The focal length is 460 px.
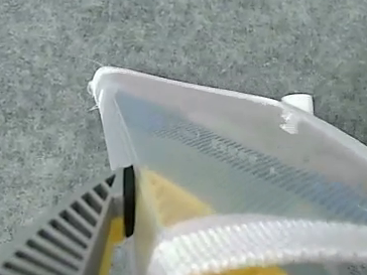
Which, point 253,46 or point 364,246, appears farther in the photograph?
point 253,46

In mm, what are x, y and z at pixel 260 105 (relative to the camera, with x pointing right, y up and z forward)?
(50, 21, 301)

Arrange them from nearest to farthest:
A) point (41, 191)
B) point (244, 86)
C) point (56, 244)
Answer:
point (56, 244)
point (41, 191)
point (244, 86)

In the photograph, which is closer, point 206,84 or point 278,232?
point 278,232

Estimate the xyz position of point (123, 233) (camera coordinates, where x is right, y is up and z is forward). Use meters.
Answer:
(-0.016, -0.025, 0.120)

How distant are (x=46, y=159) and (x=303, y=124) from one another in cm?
16.4

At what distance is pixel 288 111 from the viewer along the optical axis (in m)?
0.301

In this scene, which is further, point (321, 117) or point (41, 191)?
point (321, 117)

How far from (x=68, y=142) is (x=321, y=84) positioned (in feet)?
0.575

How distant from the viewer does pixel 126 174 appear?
131mm

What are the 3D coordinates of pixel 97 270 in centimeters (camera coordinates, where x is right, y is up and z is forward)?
(-1.8, -2.8, 9.9)

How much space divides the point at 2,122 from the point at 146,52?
0.343 ft

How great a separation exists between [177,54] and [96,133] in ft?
0.253

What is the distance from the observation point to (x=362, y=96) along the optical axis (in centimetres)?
32.3

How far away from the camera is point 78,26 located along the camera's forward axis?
304 millimetres

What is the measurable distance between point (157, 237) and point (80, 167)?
0.649ft

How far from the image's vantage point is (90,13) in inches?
12.05

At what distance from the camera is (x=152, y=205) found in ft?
0.367

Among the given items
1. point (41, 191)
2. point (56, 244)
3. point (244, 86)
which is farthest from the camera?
point (244, 86)

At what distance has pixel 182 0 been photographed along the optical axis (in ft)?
1.040

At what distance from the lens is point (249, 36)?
319 mm

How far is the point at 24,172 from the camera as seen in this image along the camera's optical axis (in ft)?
0.930

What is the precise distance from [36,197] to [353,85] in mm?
224
